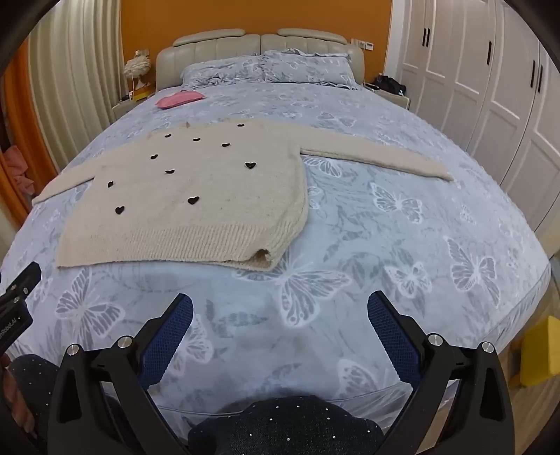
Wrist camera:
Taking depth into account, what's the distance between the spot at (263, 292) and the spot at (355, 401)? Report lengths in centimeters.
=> Somewhere around 14.6 centimeters.
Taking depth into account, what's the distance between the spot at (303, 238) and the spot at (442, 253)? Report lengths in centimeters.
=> Somewhere around 22.4 centimeters.
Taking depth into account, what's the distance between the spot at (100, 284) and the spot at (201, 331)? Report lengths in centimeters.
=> Somewhere around 15.7 centimeters.
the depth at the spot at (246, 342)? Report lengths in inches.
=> About 7.4 inches from the camera.
